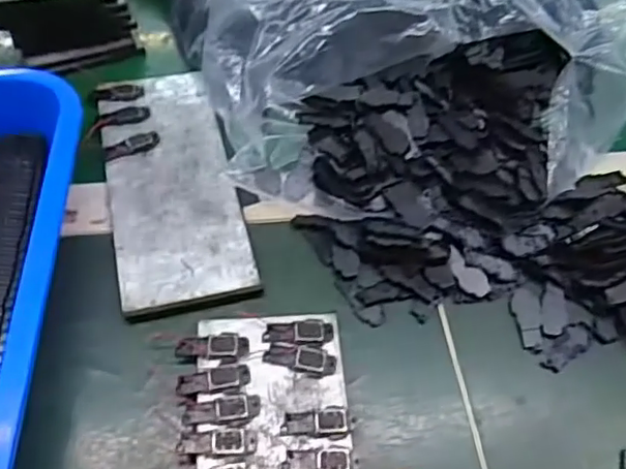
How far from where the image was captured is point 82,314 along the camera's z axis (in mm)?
350

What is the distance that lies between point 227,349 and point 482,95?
278mm

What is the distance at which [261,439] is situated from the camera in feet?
1.03

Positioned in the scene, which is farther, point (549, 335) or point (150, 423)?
point (549, 335)

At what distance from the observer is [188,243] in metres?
0.38

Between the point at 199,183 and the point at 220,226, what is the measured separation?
0.126 feet

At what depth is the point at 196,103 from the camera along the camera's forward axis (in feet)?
1.48

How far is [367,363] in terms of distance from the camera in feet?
1.14

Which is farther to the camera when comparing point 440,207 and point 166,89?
point 166,89

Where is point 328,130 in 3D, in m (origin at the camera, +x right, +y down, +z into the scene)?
(0.011, -0.074, 0.434)

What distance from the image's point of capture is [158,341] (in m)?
0.34

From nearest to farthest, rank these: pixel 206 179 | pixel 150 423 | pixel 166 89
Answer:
pixel 150 423 → pixel 206 179 → pixel 166 89

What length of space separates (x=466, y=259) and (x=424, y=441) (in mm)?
116

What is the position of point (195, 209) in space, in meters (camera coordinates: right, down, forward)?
(-0.076, -0.016, 0.394)

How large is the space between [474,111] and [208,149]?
0.20m

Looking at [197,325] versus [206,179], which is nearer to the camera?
[197,325]

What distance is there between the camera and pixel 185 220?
388 mm

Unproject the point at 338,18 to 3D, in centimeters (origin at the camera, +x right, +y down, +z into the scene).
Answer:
(1.5, -12.7, 35.8)

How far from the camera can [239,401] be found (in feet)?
1.05

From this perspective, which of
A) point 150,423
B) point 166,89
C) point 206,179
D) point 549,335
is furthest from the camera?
point 166,89

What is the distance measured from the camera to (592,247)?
0.40 meters

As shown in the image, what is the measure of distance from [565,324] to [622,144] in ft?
0.71

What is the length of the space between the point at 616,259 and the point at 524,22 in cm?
16.6
